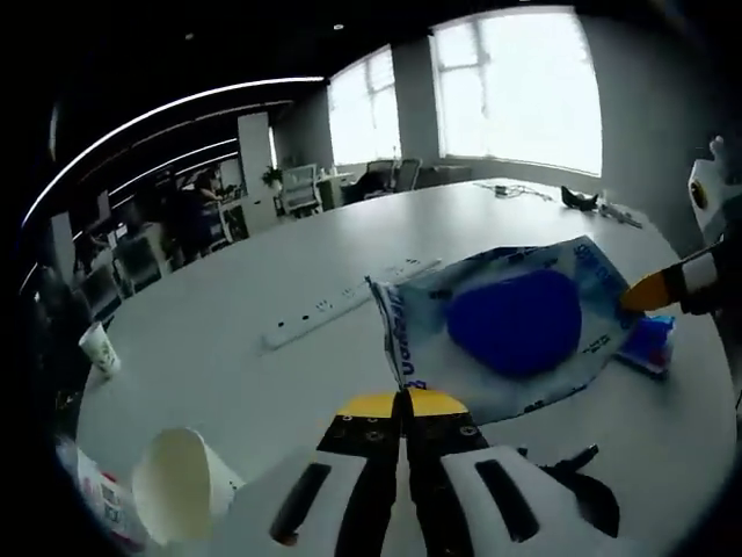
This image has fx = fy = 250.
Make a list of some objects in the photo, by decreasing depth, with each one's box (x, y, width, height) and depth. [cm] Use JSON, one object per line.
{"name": "green potted plant", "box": [262, 166, 21, 29], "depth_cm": 279.5}
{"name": "office chair", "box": [282, 165, 37, 52], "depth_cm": 276.2}
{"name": "office chair", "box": [366, 159, 29, 31], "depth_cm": 240.9}
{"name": "office chair", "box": [394, 159, 28, 34], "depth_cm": 189.7}
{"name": "office chair", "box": [202, 203, 29, 51], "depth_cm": 176.5}
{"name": "black plastic part", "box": [560, 186, 38, 25], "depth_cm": 76.7}
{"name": "white power strip", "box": [263, 258, 178, 91], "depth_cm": 30.7}

